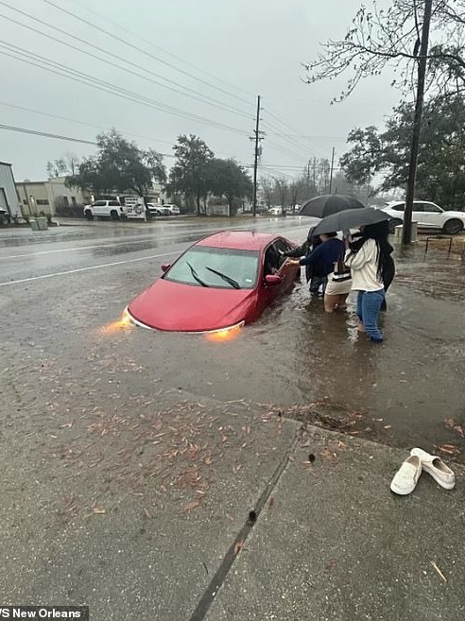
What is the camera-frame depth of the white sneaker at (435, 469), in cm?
210.9
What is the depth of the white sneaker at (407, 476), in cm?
206.2
